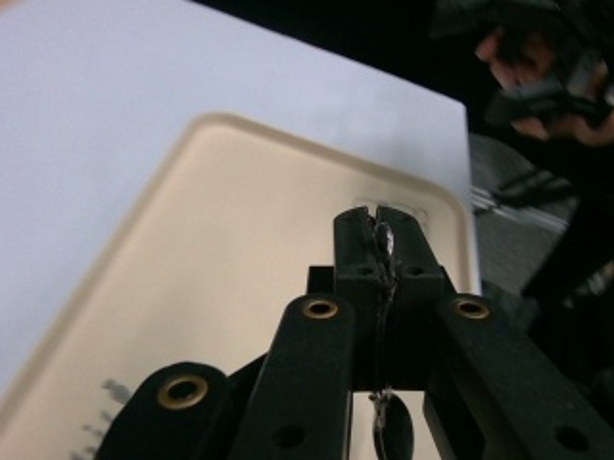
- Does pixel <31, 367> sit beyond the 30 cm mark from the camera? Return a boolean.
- False
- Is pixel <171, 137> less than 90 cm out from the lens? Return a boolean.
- True
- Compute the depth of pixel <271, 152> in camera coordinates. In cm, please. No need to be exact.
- ~38 cm.
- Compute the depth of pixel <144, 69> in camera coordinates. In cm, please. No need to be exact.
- ~42 cm.
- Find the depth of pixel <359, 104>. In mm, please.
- ~474 mm.
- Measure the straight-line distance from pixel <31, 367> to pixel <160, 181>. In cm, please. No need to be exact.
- ~15 cm.
